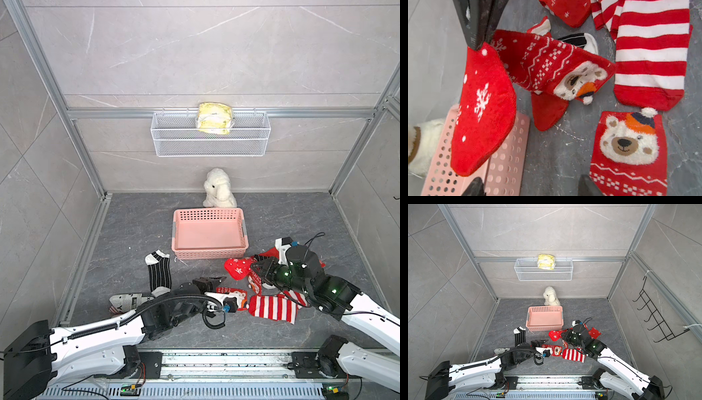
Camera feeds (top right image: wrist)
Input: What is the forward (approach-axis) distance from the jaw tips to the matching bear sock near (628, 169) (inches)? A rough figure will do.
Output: 3
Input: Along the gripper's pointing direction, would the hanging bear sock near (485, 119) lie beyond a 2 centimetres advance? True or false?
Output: true
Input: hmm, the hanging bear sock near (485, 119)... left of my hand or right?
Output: left
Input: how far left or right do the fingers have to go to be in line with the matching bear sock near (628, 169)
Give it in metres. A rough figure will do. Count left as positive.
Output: -0.11
